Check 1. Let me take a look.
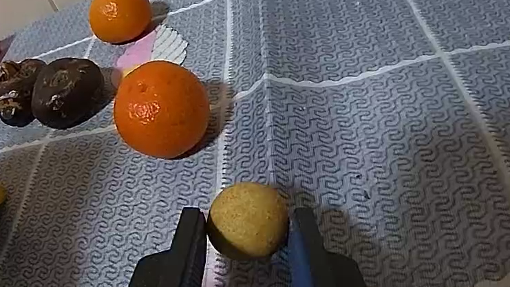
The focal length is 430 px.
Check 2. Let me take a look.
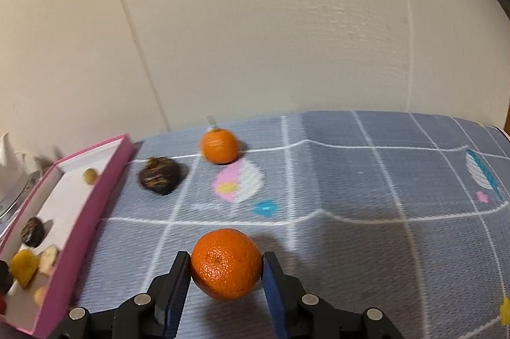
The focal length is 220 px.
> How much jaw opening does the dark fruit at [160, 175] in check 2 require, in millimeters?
42 millimeters
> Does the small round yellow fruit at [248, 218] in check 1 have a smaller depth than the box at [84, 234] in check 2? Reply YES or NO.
YES
